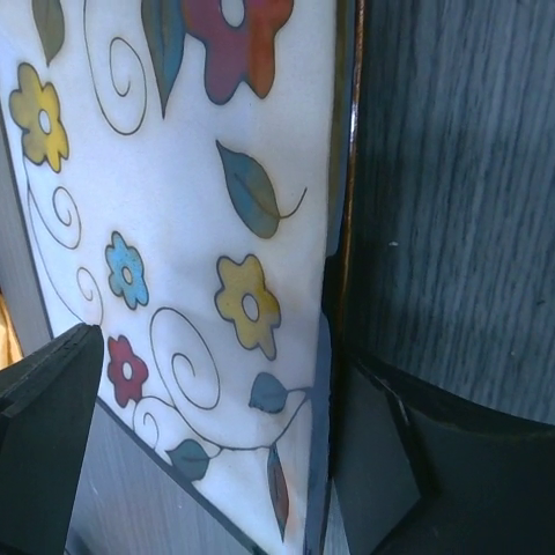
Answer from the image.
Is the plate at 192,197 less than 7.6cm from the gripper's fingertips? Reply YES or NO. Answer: YES
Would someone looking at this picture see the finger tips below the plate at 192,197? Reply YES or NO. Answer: YES
